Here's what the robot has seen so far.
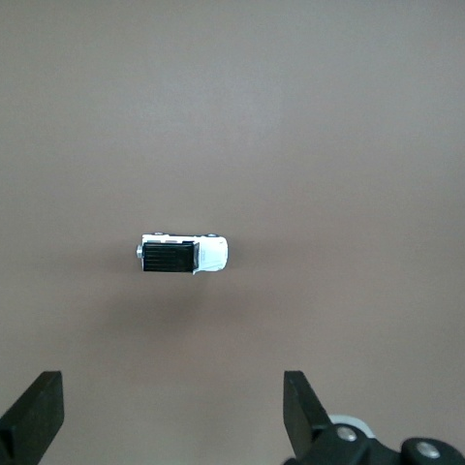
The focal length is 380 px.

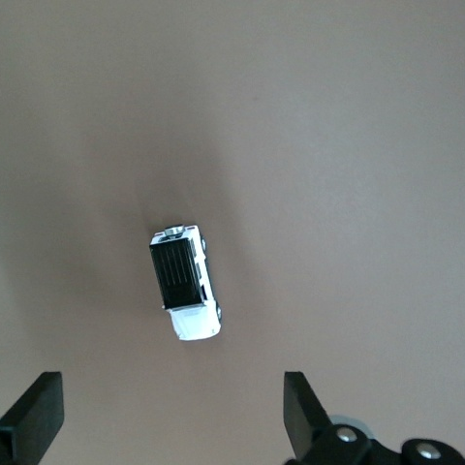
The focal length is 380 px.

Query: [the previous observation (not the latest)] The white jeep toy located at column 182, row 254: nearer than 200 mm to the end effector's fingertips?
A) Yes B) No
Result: B
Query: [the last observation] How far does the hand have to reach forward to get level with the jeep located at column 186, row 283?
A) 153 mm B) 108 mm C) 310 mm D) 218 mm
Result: D
